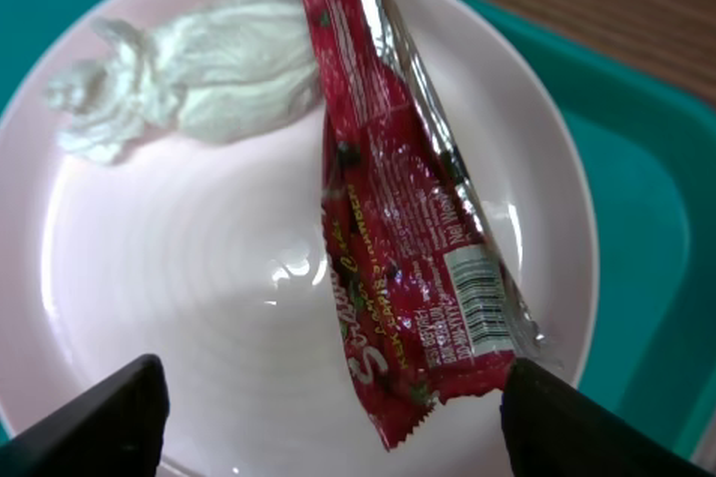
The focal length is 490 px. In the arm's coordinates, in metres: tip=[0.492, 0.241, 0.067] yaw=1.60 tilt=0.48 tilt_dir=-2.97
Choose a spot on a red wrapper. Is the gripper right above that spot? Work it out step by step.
Red wrapper: at (389, 267)
Going straight down, the gripper lands at: (343, 333)
Gap right in the picture ≈ 0.013 m
Gap up in the picture ≈ 0.020 m
Picture right, in the arm's axes = (cos(yaw), sin(yaw)) = (cos(1.60), sin(1.60)) = (-0.029, 1.000)
Picture up, in the arm's axes = (-sin(yaw), cos(yaw)) = (-1.000, -0.029)
Move = gap right * picture right + gap up * picture up = 0.013 * (-0.029, 1.000) + 0.020 * (-1.000, -0.029) = (-0.020, 0.012) m
Goal = tip + move = (0.492, 0.241) + (-0.020, 0.012) = (0.472, 0.253) m
Distance to move = sqrt((-0.020)^2 + 0.012^2) = 0.023 m
Lined up (within 0.02 m)? 0.023 >= 0.02, so no
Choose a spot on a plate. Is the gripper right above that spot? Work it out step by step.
Plate: at (158, 329)
Going straight down, the gripper lands at: (343, 333)
Gap right in the picture ≈ -0.062 m
Gap up in the picture ≈ -0.003 m
Picture right, in the arm's axes = (cos(yaw), sin(yaw)) = (cos(1.60), sin(1.60)) = (-0.029, 1.000)
Picture up, in the arm's axes = (-sin(yaw), cos(yaw)) = (-1.000, -0.029)
Move = gap right * picture right + gap up * picture up = -0.062 * (-0.029, 1.000) + (-0.003) * (-1.000, -0.029) = (0.005, -0.062) m
Goal = tip + move = (0.492, 0.241) + (0.005, -0.062) = (0.497, 0.179) m
Distance to move = sqrt(0.005^2 + (-0.062)^2) = 0.062 m
Lined up (within 0.02 m)? 0.062 >= 0.02, so no
